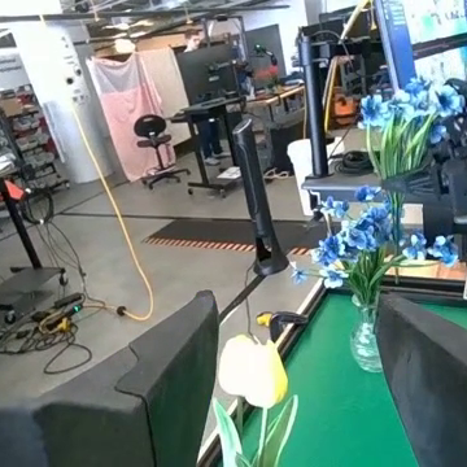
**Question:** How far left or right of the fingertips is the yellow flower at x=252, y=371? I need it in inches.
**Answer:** left 0.7 inches

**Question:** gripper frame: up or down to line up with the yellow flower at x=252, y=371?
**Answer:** down

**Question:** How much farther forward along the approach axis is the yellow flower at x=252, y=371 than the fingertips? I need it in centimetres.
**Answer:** 16.7 centimetres

